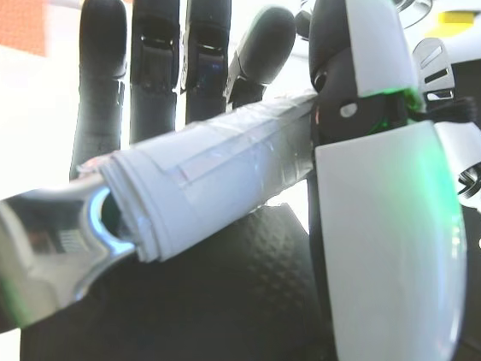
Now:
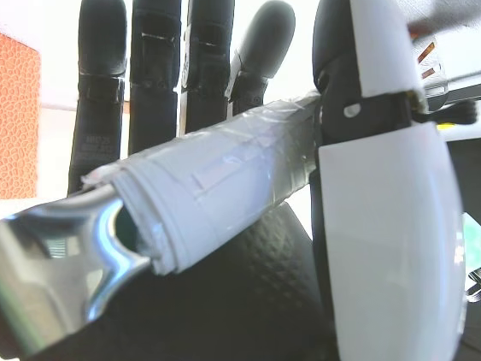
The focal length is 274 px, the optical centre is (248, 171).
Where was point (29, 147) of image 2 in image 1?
[36, 6]
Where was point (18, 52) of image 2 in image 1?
out of view
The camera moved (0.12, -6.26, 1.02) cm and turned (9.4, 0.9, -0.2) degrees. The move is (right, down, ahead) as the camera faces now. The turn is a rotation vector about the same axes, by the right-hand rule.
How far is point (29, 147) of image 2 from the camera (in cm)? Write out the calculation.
Same point in image 1: (36, 6)
Lens distortion: too large to triangulate
Estimated depth ≈ 16.6 cm
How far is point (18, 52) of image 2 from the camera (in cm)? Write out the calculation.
Same point in image 1: out of view, so can't triangulate
Estimated depth ≈ 15.7 cm
